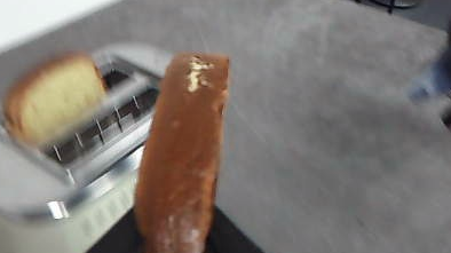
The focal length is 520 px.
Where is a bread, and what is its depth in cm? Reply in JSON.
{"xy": [179, 168], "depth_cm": 10.5}
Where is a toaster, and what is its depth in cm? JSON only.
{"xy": [36, 205], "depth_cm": 39.2}
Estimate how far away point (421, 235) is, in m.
0.590
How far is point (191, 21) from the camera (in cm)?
100.3
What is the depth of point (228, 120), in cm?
75.5
